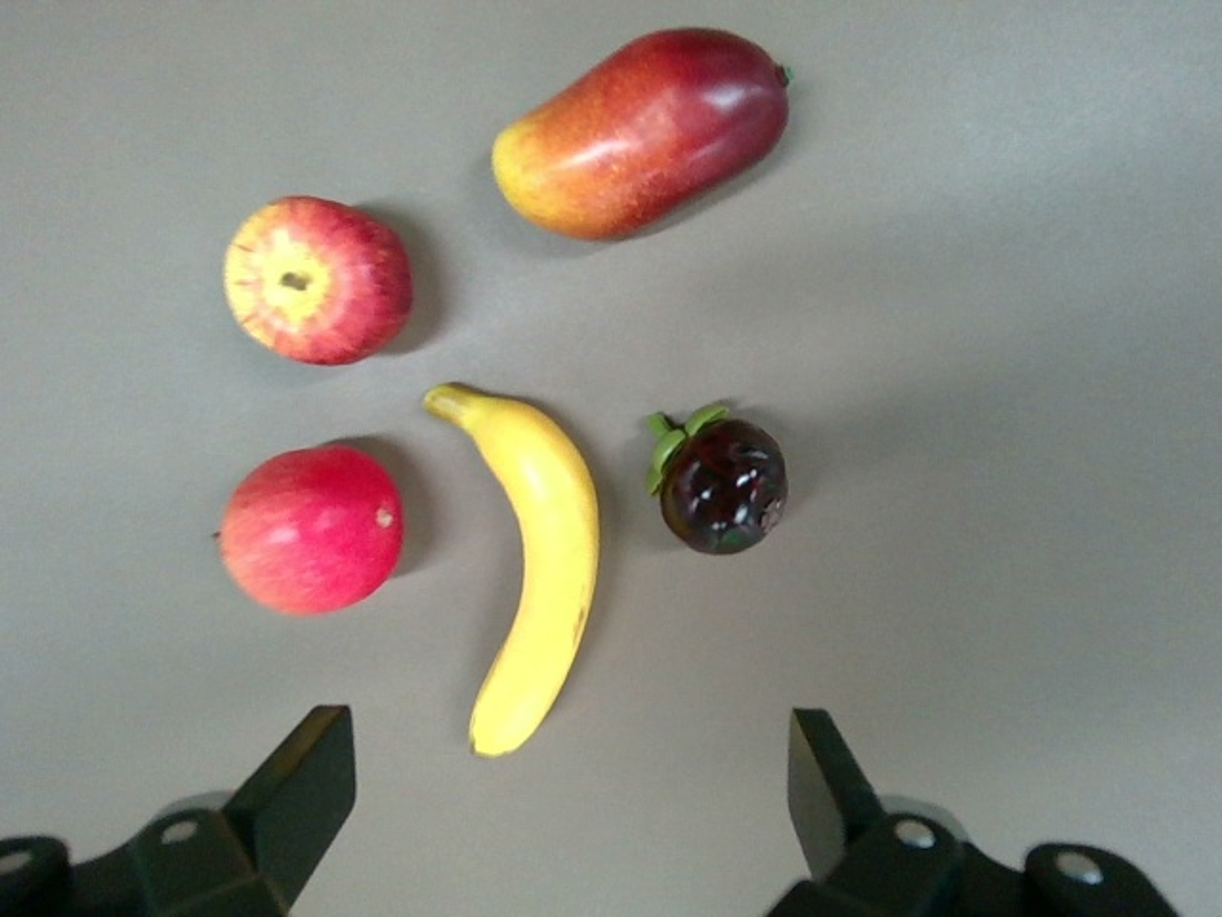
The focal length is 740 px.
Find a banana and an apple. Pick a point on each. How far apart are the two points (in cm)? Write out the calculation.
Banana: at (543, 554), depth: about 34.2 cm
Apple: at (316, 281), depth: about 29.2 cm
Offset across the image: about 14.2 cm
Depth offset = 34.2 - 29.2 = 5.0 cm
Straight-line distance = sqrt(offset across the image^2 + depth offset^2) = sqrt(14.2^2 + 5.0^2) = 15.1 cm
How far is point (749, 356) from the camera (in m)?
0.353
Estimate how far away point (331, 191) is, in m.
0.344
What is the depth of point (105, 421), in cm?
37.4
